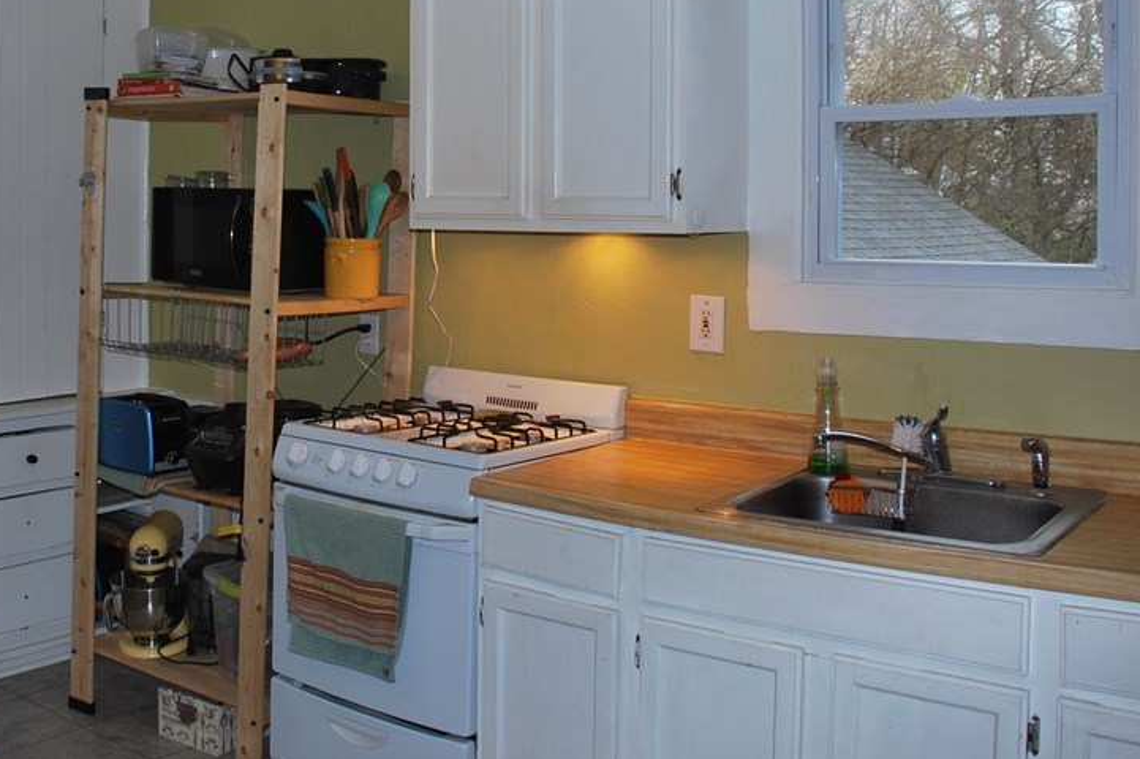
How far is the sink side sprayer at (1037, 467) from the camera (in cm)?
247.2
